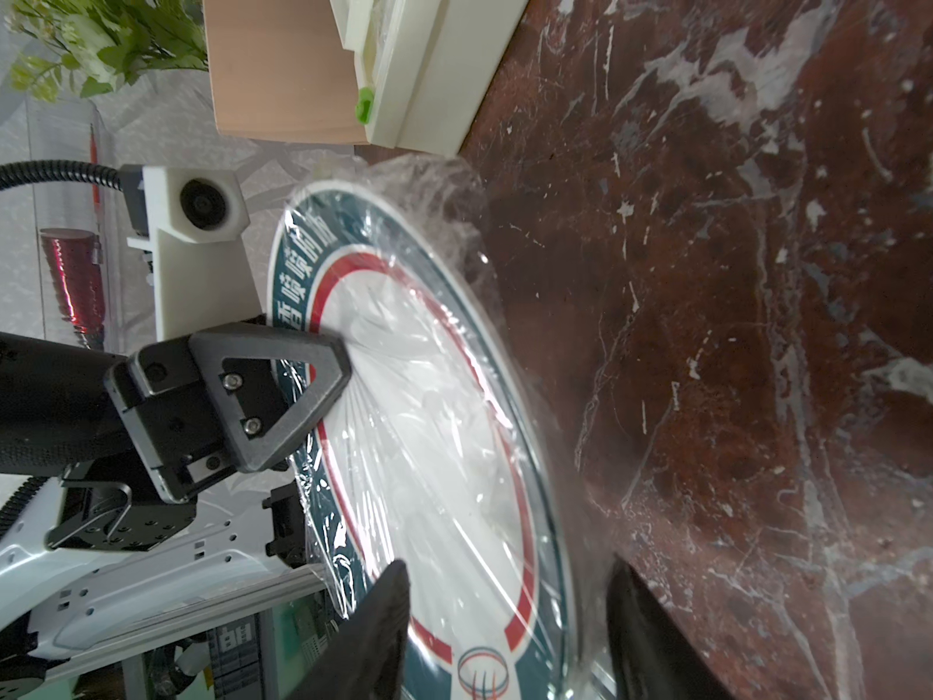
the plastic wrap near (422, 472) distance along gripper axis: 44 mm.
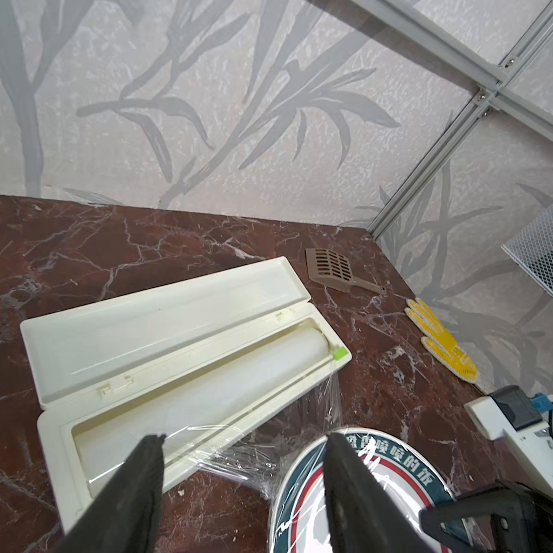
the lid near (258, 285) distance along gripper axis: 316 mm.
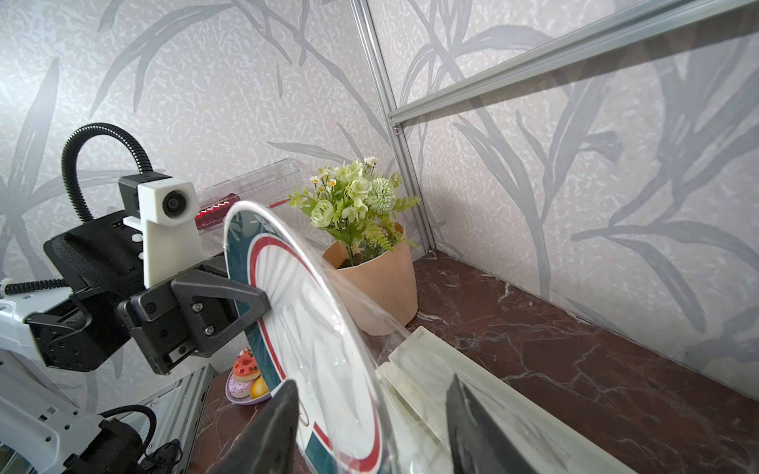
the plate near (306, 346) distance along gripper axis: 56 mm.
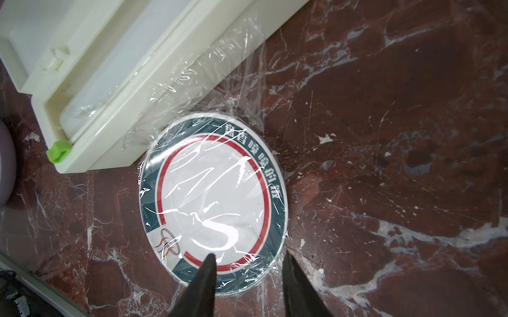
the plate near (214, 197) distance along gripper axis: 103 mm.
